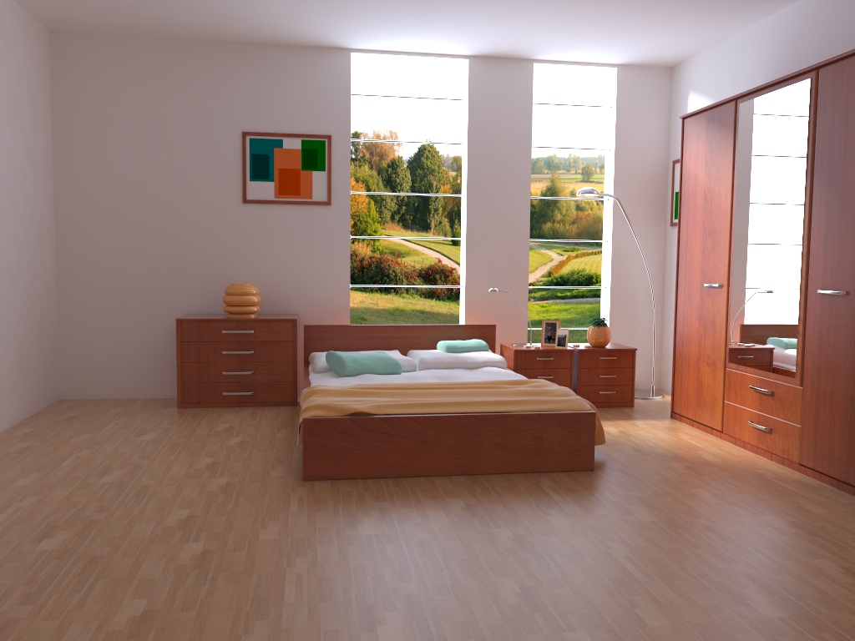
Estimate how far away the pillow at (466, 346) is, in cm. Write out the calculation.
Edges: (436, 347), (488, 345)
Actual size ≈ 37.0 cm
Size in pixels = √((488 - 436)² + (347 - 345)²) = 52 px
Focal length ≈ 740 px
Distance from the camera = focal length × actual size / size in pixels = 740 × 37.0 / 52 = 526.5 cm
